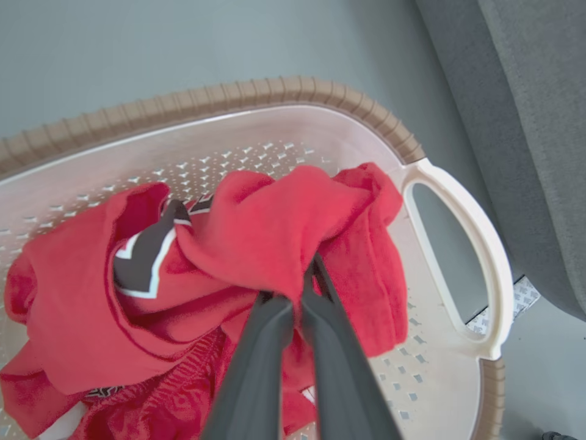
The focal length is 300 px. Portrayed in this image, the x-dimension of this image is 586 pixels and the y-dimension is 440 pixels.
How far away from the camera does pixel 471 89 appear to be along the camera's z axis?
0.845 feet

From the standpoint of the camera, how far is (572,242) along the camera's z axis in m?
0.231

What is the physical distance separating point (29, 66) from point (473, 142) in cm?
38.3

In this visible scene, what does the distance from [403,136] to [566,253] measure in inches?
8.34

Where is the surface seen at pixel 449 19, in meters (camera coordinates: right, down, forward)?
(0.129, -0.166, 0.247)

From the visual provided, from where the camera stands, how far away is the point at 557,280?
0.858 ft

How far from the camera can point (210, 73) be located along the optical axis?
273 millimetres

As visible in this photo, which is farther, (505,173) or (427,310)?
(505,173)

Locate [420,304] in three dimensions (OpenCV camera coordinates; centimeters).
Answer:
(7.6, 5.0, 17.6)

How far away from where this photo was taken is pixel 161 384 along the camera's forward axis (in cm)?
16.7

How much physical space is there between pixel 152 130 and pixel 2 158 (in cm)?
5.4

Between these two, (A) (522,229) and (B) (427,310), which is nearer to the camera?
(B) (427,310)

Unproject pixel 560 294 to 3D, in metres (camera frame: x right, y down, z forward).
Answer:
(0.252, 0.070, 0.269)

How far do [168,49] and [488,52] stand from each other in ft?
0.863

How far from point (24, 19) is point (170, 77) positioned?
116mm

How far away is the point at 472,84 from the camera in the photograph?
254mm

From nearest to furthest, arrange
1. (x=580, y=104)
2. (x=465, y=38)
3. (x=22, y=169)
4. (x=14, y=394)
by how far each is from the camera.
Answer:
1. (x=22, y=169)
2. (x=14, y=394)
3. (x=580, y=104)
4. (x=465, y=38)

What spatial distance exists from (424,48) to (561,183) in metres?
0.207

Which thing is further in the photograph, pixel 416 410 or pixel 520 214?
pixel 520 214

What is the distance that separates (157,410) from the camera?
16.9cm

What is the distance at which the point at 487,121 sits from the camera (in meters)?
0.257

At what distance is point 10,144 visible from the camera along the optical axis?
10.4 centimetres

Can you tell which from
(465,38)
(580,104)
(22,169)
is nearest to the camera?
(22,169)
